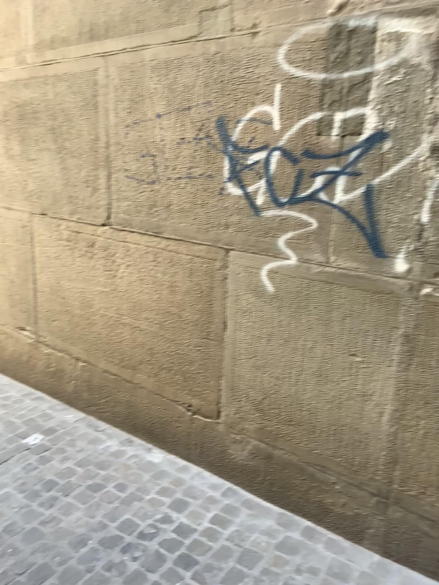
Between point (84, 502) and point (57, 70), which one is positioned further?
point (57, 70)

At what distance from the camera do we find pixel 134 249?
265 cm

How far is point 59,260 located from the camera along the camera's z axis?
314cm

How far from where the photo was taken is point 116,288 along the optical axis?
281 centimetres

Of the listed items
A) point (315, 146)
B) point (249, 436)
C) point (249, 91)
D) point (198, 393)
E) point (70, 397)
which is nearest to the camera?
point (315, 146)

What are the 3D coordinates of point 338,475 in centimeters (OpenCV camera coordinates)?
(50, 79, 207)

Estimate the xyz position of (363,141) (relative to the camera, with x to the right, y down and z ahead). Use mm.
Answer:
(516, -538, 1757)

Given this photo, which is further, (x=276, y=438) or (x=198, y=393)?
(x=198, y=393)

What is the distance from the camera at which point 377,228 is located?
178 cm

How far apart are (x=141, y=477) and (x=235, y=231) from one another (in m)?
1.37

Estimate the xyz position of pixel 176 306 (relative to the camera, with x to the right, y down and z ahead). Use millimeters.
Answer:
(-230, 80, 2523)

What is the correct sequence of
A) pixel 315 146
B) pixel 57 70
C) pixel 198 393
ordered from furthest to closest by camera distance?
pixel 57 70 > pixel 198 393 > pixel 315 146

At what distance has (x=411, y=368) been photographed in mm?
1783

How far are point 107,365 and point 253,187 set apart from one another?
5.02ft

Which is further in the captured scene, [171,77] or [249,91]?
[171,77]

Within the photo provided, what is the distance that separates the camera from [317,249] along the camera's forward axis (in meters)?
1.95

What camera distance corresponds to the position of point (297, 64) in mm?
1869

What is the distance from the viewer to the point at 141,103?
7.97 feet

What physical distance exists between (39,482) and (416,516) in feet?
5.95

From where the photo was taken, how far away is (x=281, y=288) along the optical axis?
2092 mm

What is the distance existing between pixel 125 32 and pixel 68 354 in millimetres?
1984

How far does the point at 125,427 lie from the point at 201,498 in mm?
794

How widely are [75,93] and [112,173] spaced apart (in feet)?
1.72
